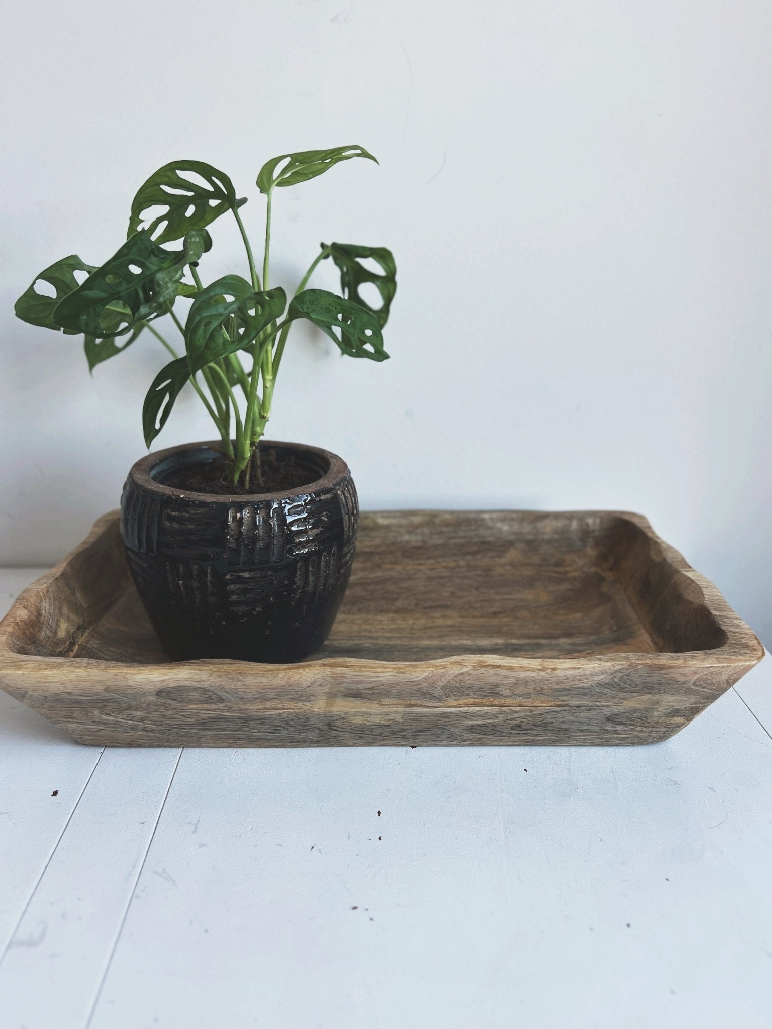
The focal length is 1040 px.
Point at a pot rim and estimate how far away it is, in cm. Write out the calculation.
Pixel: (174, 491)
Edge pixels: (129, 475), (349, 473)
Span in the image = sqrt((349 - 129)^2 + (475 - 473)^2) = 220 px
Real span: about 14.9 cm
Distance from the camera = focal length * real span / span in the image = 1040 * 14.9 / 220 = 70.4 cm
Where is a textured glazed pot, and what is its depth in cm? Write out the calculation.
Pixel: (240, 558)
Edge pixels: (126, 549), (349, 564)
Span in the image = sqrt((349 - 126)^2 + (564 - 549)^2) = 224 px
Real span: about 14.5 cm
Distance from the camera = focal length * real span / span in the image = 1040 * 14.5 / 224 = 67.3 cm
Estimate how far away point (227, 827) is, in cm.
59.9
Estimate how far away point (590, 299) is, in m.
0.835
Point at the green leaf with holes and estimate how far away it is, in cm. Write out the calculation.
Pixel: (127, 287)
Edge pixels: (62, 327), (205, 239)
Span in the image = sqrt((205 - 62)^2 + (327 - 239)^2) = 168 px
Real span: about 9.9 cm
Distance from the camera = focal length * real span / span in the image = 1040 * 9.9 / 168 = 61.3 cm
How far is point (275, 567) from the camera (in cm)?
66.5
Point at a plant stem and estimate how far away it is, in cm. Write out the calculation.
Pixel: (295, 293)
Edge pixels: (274, 381), (322, 247)
Span in the image = sqrt((322 - 274)^2 + (381 - 247)^2) = 142 px
Real span: about 9.9 cm
Distance from the camera = focal length * real span / span in the image = 1040 * 9.9 / 142 = 72.5 cm
